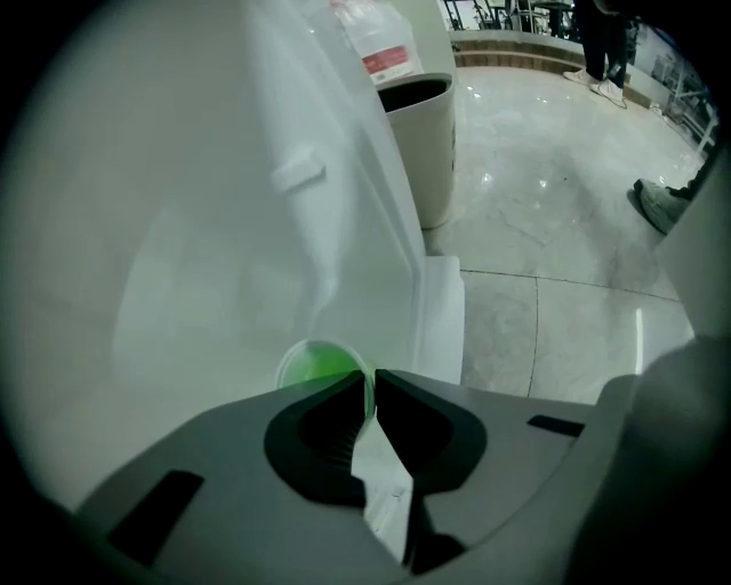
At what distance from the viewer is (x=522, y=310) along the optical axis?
0.20m

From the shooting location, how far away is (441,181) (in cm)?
19.8

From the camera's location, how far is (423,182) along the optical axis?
200 millimetres

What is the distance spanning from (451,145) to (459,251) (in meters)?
0.16

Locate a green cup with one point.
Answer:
(318, 365)

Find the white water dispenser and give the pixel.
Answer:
(207, 194)

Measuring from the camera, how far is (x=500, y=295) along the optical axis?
0.713 feet

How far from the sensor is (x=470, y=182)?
28.6cm

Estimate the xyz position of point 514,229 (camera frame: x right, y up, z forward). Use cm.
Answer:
(25.1, 10.3, 22.8)

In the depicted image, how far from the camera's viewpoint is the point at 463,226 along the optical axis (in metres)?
0.27

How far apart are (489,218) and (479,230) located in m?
0.03

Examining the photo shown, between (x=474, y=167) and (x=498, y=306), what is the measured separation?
11.94 inches

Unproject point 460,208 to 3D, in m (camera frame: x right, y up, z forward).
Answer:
(0.178, 0.152, 0.280)

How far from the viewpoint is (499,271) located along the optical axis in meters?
0.23

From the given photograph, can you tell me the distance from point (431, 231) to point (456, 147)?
267 millimetres

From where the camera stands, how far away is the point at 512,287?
0.21 metres
